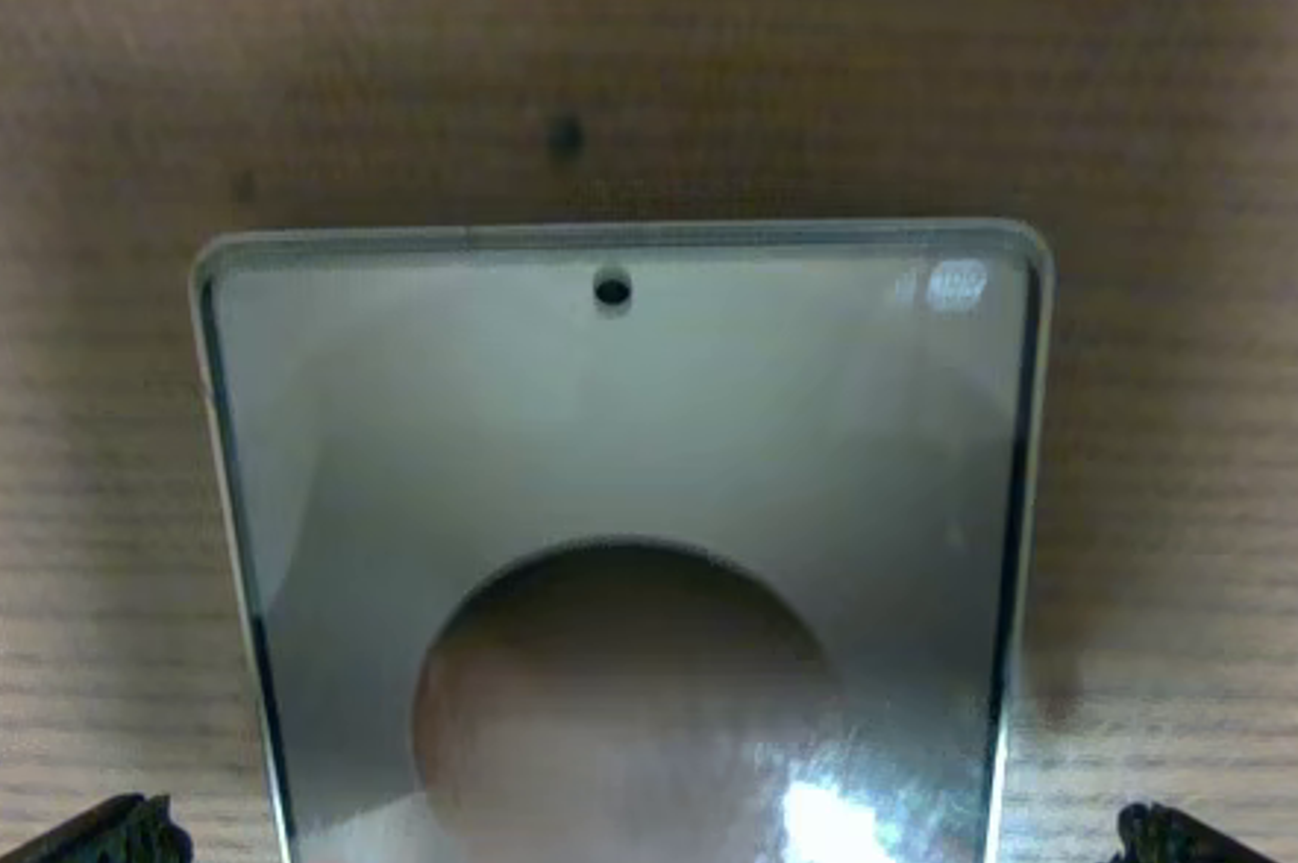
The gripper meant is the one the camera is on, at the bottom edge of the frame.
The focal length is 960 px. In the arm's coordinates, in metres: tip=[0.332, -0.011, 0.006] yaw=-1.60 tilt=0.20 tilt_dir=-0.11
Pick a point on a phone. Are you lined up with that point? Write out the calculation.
Phone: at (615, 638)
Spot straight below the gripper: (657, 808)
Gap right in the picture ≈ -0.005 m
Gap up in the picture ≈ 0.021 m
Picture right, in the arm's axes = (cos(yaw), sin(yaw)) = (cos(-1.60), sin(-1.60)) = (-0.029, -1.000)
Picture up, in the arm's axes = (-sin(yaw), cos(yaw)) = (1.000, -0.029)
Move = gap right × picture right + gap up × picture up = -0.005 × (-0.029, -1.000) + 0.021 × (1.000, -0.029) = (0.021, 0.004) m
New position = tip + move = (0.332, -0.011) + (0.021, 0.004) = (0.353, -0.007) m
Length of the move = √(0.021² + 0.004²) = 0.021 m
Lined up (within 0.02 m)? 0.021 ≥ 0.02, so no
